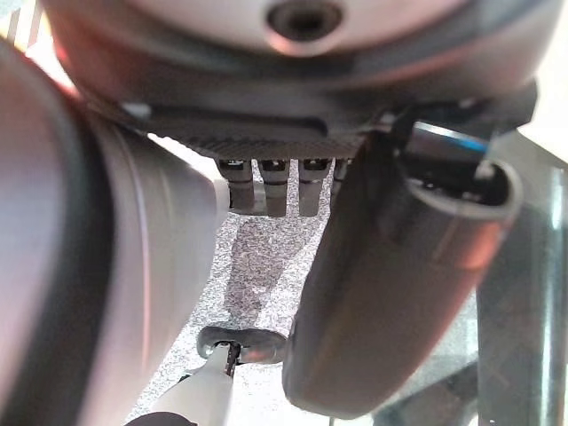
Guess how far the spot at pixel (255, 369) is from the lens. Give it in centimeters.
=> About 60.0 centimeters
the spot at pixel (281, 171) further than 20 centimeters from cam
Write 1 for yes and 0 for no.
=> 0
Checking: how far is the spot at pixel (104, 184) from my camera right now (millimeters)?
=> About 76 millimeters
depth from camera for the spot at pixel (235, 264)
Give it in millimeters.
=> About 572 millimeters
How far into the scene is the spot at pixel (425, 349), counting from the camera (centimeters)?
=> About 7.5 centimeters
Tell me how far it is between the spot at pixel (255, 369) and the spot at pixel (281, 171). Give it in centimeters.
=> About 59.2 centimeters
